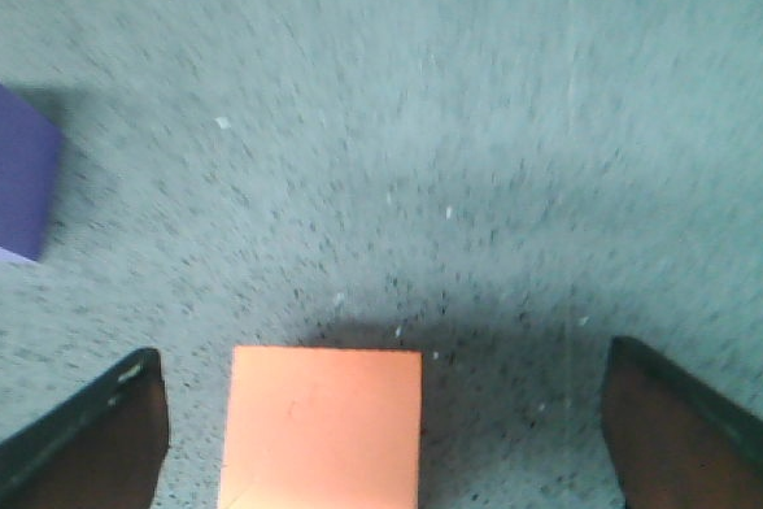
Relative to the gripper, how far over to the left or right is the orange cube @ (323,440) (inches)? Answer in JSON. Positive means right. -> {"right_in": -0.8}
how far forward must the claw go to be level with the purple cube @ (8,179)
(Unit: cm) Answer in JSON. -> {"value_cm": 13.9}
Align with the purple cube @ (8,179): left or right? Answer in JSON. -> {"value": "left"}
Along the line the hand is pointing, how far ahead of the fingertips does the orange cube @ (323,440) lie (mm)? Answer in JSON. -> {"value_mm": 56}
